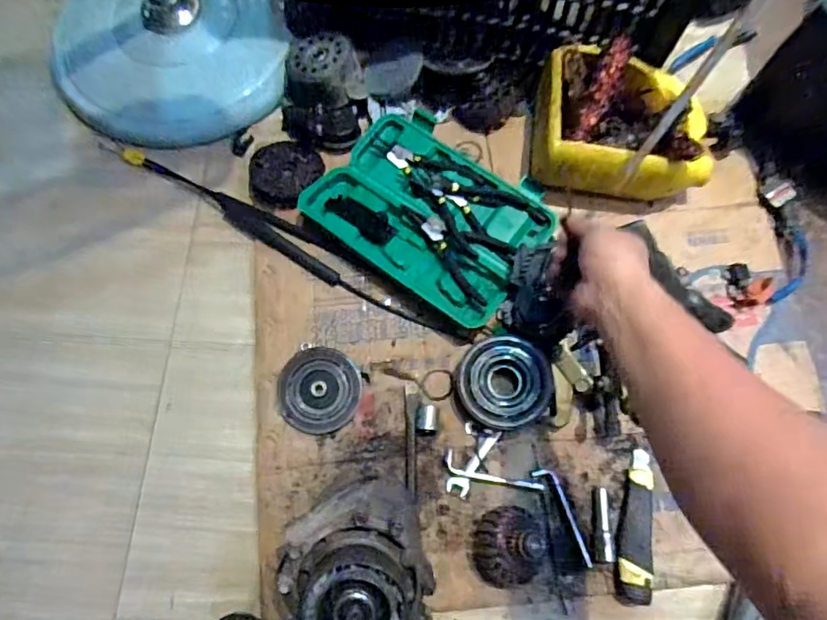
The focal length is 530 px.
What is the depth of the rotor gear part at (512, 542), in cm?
59.8
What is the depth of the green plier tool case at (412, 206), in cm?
72.9
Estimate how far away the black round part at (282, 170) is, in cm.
75.7
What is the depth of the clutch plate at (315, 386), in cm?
67.2
